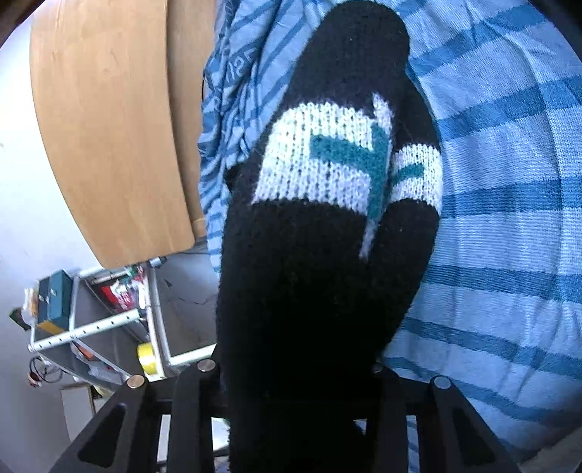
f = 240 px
Q1. How far back from the lens is the spot at pixel [104, 155]? Answer in cm. Tell me briefly.
A1. Around 42.7 cm.

Q2. Figure out whether the spot at pixel [169, 176] or the spot at pixel [123, 157] is nearer the camera. Tell me briefly.
A2. It's the spot at pixel [123, 157].

Q3. Give me the range from the camera to the spot at pixel [190, 138]. Answer in cm. Tell me briefly.
A3. Around 52.8 cm.

Q4. Find the real distance, not the image one, between the spot at pixel [104, 155] and the spot at pixel [190, 138]. Answer in cm. Tell me briefly.
A4. ~23.2 cm

